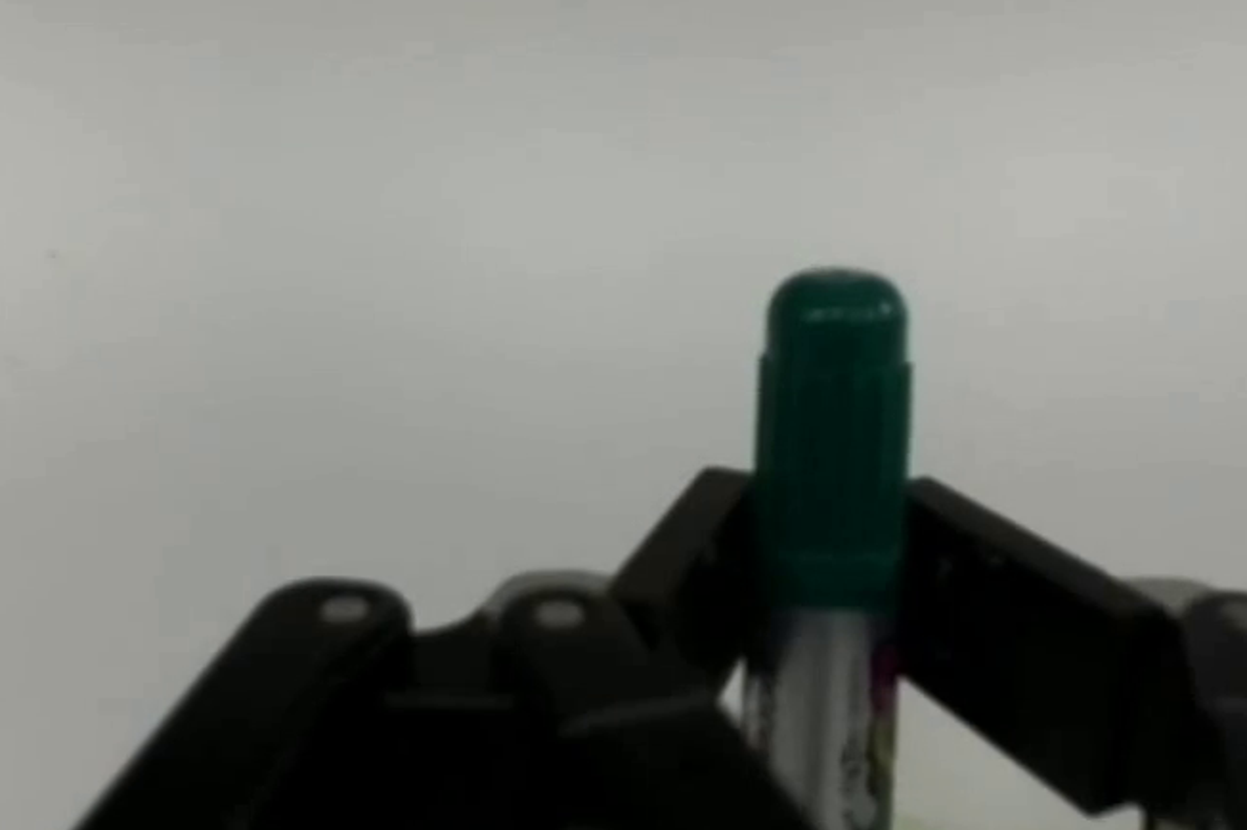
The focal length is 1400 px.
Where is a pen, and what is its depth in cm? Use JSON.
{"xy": [832, 360], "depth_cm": 14.8}
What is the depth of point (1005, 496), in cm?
27.6
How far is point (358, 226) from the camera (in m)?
0.29
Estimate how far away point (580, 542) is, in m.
0.28
